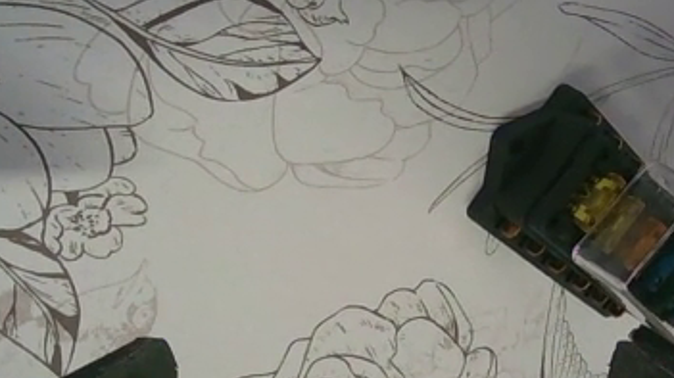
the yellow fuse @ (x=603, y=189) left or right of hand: Right.
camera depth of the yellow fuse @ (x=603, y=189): 9.4 in.
